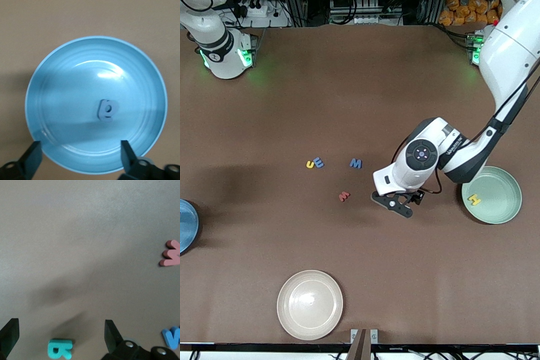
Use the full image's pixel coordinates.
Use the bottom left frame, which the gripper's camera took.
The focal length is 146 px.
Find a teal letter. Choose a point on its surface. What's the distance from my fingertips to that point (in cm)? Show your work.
Where the fingertips would meet: at (62, 326), depth ~ 16.4 cm
Teal letter: at (60, 348), depth ~ 20.1 cm
Forward = object depth - fingertip depth = 20.1 - 16.4 = 3.7 cm
Right of the fingertips ~ -0.5 cm
Down from the fingertips ~ 4.6 cm
Straight-line distance = sqrt(forward**2 + right**2 + down**2) = sqrt(3.7**2 + (-0.5)**2 + 4.6**2) = 5.9 cm
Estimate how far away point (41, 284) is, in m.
0.194
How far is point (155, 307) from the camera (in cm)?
21.1
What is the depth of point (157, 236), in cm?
19.6
